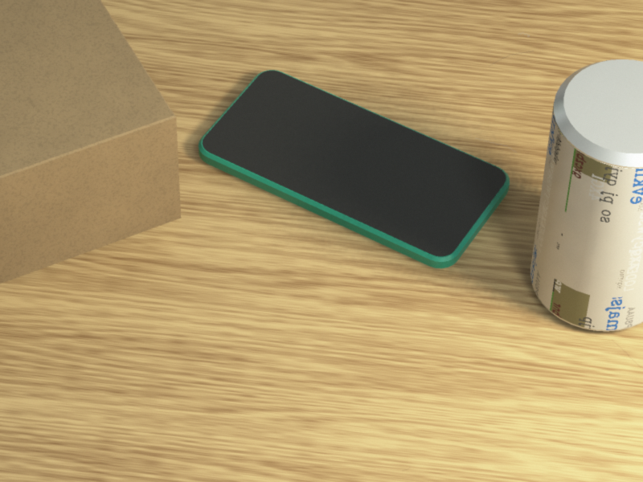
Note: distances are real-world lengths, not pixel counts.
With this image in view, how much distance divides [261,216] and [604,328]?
178 millimetres

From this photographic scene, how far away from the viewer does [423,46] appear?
115.5 cm

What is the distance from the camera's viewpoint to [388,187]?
107.7 cm

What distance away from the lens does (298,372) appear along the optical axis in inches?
39.83

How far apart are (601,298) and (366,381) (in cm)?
11.5

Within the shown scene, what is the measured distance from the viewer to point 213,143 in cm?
109.5

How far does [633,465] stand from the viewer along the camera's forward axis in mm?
980

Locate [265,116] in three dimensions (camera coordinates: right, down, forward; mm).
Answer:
(-28, -63, 1107)

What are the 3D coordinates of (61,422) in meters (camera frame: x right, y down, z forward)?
(-0.118, 0.083, 0.990)

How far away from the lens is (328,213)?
1068mm

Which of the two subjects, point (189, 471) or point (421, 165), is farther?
point (421, 165)

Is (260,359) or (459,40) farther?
(459,40)

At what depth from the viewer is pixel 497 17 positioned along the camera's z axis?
3.839ft

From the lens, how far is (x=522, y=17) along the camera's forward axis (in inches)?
46.08

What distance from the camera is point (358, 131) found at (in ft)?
3.614

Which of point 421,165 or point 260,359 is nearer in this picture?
point 260,359

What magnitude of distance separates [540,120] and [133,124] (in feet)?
0.745

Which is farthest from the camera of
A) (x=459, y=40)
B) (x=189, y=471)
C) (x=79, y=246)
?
(x=459, y=40)

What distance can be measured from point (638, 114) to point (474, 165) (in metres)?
0.148

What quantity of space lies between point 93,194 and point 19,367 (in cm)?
8.9

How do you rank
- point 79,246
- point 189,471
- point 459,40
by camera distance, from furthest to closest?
point 459,40 > point 79,246 > point 189,471

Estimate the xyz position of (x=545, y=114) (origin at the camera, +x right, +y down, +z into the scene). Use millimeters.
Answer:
(115, -65, 1123)

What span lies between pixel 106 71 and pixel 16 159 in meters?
0.068
